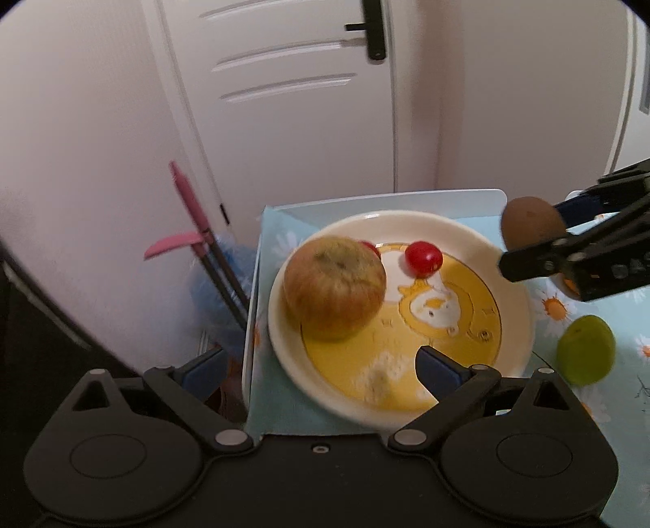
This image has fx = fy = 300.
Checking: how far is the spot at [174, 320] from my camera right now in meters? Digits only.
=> 0.904
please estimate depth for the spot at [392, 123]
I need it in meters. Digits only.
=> 1.038
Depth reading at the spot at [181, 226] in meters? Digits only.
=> 1.021
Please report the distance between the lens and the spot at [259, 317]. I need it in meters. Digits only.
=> 0.210
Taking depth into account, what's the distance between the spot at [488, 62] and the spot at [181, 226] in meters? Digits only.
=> 1.144
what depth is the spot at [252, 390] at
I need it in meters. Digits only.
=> 0.179
